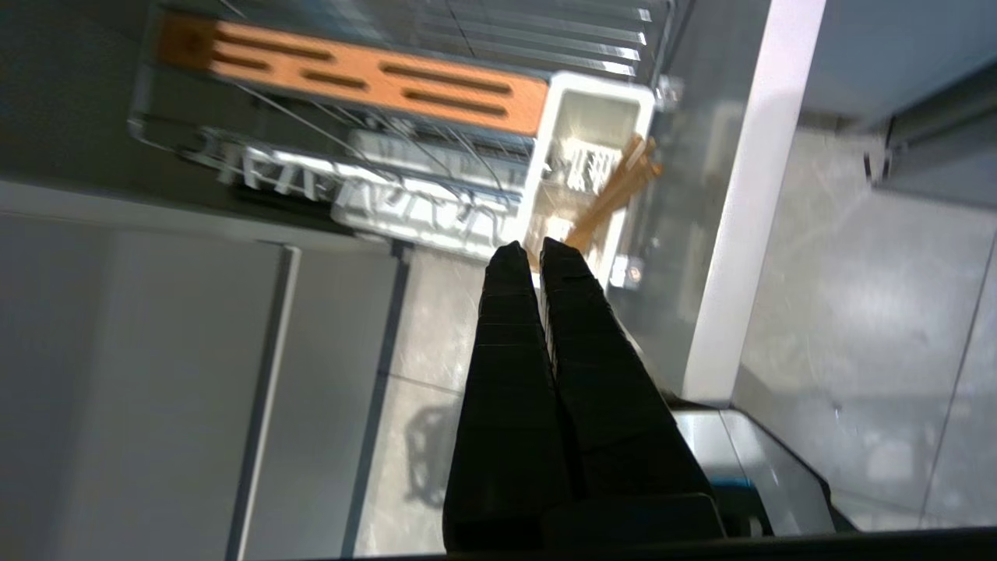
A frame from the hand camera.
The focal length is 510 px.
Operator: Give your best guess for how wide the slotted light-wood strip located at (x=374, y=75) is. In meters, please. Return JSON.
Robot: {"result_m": 0.044}
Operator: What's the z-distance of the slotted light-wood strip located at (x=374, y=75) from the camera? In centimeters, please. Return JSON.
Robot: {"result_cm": 39.5}
